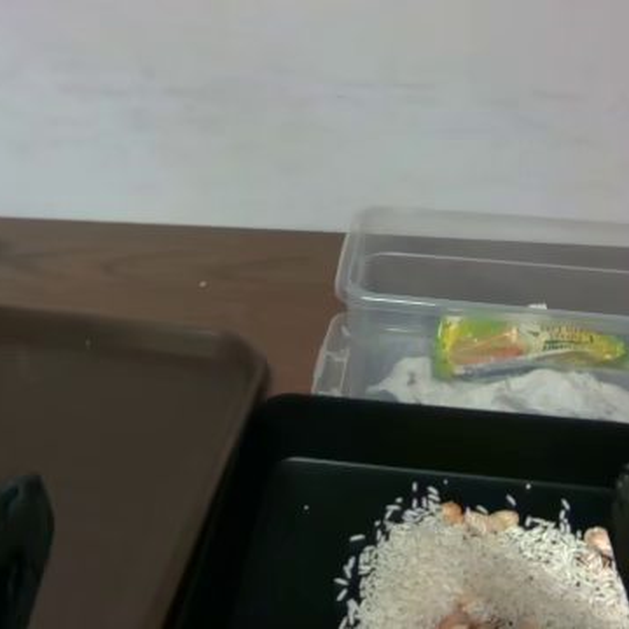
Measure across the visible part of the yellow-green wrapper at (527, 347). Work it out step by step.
Physical size ≈ 12.5 cm
Edges: (435, 347), (626, 347)
Size in pixels = 626 − 435 = 191 px
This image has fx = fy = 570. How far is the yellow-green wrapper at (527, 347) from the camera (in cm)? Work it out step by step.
Depth = focal length × physical size ÷ size in pixels = 570 × 12.5 ÷ 191 = 37.3 cm
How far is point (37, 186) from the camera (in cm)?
61.7
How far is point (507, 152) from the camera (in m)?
0.566
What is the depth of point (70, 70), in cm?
55.4
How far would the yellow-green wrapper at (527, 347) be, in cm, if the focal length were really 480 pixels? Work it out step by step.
Depth = focal length × physical size ÷ size in pixels = 480 × 12.5 ÷ 191 = 31.4 cm
